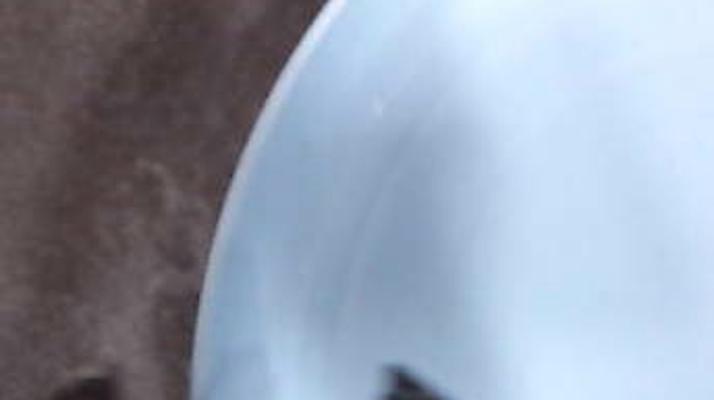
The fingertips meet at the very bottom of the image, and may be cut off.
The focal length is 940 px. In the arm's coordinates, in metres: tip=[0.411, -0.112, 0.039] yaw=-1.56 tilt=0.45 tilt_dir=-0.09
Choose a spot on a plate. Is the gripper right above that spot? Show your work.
Plate: pixel (567, 170)
Going straight down, the gripper lands at: (242, 386)
Gap right in the picture ≈ 0.056 m
Gap up in the picture ≈ 0.035 m
Picture right, in the arm's axes = (cos(yaw), sin(yaw)) = (cos(-1.56), sin(-1.56)) = (0.011, -1.000)
Picture up, in the arm's axes = (-sin(yaw), cos(yaw)) = (1.000, 0.011)
Move = gap right × picture right + gap up × picture up = 0.056 × (0.011, -1.000) + 0.035 × (1.000, 0.011) = (0.036, -0.056) m
Target = tip + move = (0.411, -0.112) + (0.036, -0.056) = (0.447, -0.168) m
Length of the move = √(0.036² + (-0.056)²) = 0.067 m
Lined up (within 0.02 m)? 0.067 ≥ 0.02, so no
